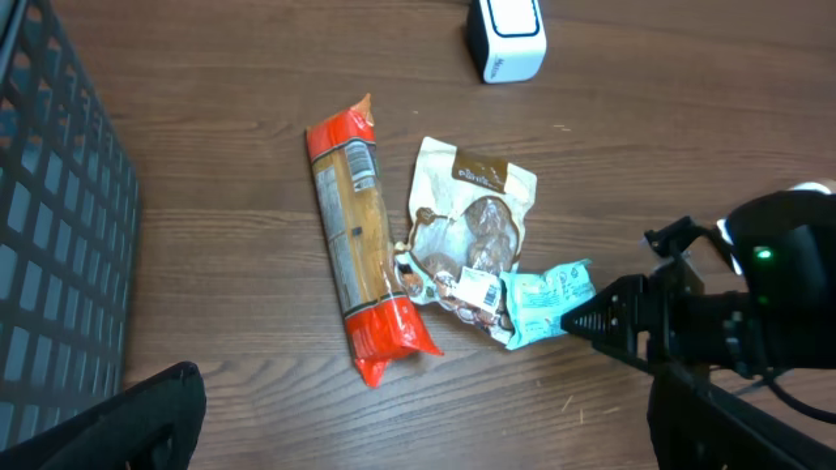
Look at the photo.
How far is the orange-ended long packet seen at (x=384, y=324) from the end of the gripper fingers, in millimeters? 299
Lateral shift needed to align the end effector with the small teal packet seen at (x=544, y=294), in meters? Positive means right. 0.134
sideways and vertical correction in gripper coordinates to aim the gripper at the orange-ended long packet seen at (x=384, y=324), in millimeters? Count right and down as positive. (-32, 172)
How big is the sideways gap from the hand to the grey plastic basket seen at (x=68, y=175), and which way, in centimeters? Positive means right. -22.4
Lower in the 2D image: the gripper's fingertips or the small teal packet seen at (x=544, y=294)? the gripper's fingertips
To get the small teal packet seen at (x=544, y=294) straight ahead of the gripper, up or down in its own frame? down
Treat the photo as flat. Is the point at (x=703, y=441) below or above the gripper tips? below
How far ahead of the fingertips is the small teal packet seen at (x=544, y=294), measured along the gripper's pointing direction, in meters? 0.313
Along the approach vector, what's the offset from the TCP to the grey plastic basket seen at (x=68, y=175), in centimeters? 18.6
